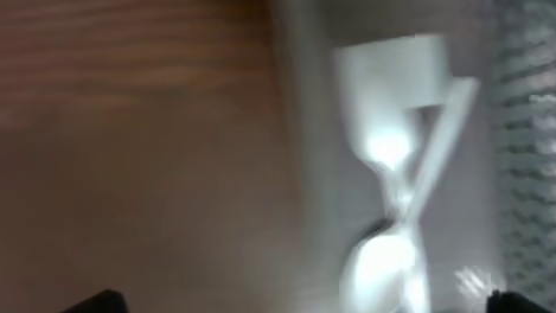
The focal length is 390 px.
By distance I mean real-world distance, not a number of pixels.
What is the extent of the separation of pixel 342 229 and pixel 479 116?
4.54 inches

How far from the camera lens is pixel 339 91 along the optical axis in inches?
9.84

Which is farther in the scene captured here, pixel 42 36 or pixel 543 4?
pixel 42 36

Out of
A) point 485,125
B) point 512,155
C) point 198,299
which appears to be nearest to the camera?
point 512,155

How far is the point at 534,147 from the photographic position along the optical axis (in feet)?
0.640

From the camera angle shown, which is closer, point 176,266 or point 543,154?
point 543,154

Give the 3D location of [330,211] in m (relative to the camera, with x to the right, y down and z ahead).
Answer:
(0.035, 0.037, 0.254)

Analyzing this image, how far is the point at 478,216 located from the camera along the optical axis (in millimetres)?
243

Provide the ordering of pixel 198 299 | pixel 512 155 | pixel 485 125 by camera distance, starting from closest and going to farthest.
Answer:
pixel 512 155 → pixel 485 125 → pixel 198 299

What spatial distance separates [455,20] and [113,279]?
0.934 feet

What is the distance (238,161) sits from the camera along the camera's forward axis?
258mm

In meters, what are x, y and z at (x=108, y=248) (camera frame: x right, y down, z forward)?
(-0.115, 0.063, 0.267)

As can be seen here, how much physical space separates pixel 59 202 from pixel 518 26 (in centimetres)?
30.1

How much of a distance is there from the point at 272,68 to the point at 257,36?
0.073ft

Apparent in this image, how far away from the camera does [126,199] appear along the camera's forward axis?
26.5 cm

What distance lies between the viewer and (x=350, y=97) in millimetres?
249

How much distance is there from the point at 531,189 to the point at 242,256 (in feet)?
0.594

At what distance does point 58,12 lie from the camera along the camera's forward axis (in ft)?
0.864

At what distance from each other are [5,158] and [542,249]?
0.339m

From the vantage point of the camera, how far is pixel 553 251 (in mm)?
188

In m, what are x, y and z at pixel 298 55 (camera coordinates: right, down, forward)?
(0.014, -0.065, 0.252)

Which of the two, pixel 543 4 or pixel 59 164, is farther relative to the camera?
pixel 59 164

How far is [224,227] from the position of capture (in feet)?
0.855
